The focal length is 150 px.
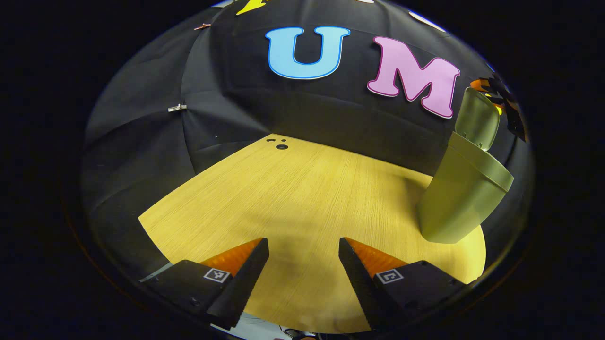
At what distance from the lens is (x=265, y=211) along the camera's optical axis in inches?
13.76

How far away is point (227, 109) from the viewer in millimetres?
628

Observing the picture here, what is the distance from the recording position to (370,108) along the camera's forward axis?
47.6 centimetres

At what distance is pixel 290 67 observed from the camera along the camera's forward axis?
0.45 m

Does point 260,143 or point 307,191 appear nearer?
point 307,191

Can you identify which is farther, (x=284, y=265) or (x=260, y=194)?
(x=260, y=194)

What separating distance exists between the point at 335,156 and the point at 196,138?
0.70 metres

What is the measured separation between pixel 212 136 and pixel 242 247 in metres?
0.75

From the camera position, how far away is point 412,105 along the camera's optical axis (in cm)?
38.7

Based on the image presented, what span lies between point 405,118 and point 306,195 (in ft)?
1.59

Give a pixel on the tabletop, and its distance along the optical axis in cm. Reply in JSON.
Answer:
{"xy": [302, 198], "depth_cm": 40.3}

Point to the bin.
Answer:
(461,189)

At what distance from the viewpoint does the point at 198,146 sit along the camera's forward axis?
642 mm

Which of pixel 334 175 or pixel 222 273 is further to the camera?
pixel 334 175

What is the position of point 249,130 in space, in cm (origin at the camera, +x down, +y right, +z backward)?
(-25.9, -27.4, -71.9)

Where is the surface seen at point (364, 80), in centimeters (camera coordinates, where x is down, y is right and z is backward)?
(-38.1, 22.1, -41.1)

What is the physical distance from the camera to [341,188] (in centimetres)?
45.9

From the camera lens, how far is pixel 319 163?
22.65 inches

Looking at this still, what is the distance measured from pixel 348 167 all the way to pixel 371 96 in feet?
1.08
